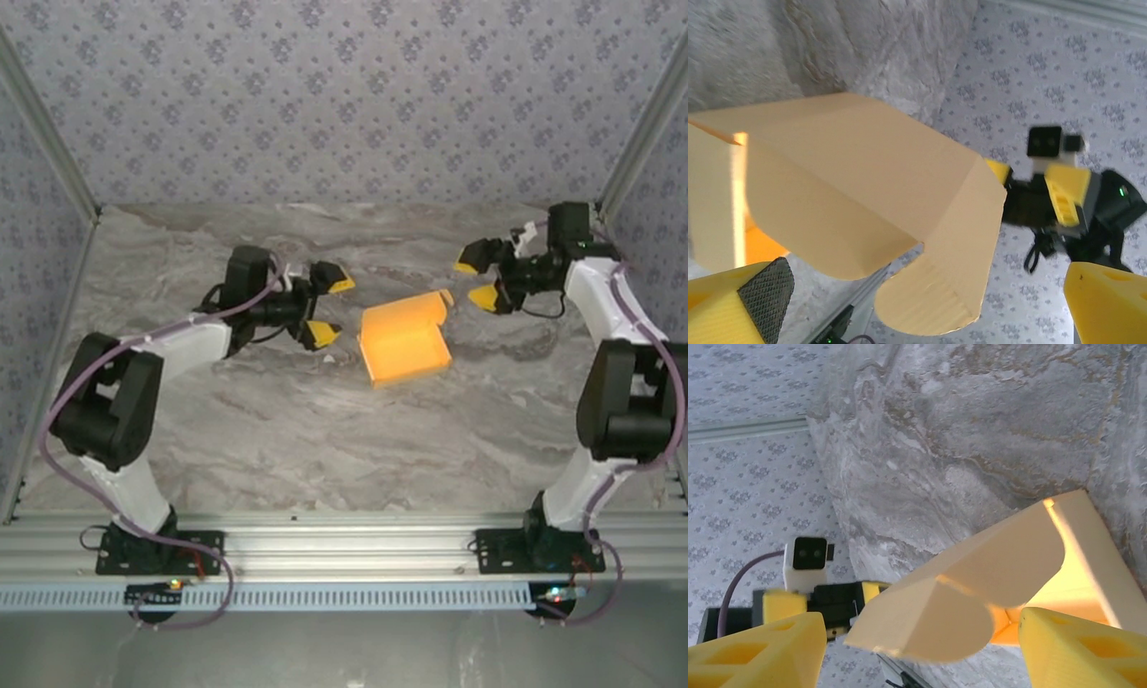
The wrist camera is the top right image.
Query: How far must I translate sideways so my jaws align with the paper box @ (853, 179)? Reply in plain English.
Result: My estimate is 3.5 cm to the left.
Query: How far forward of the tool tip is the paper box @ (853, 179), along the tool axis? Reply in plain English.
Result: Roughly 5.3 cm.
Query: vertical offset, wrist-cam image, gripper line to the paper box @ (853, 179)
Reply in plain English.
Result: Estimate: 0.9 cm up.
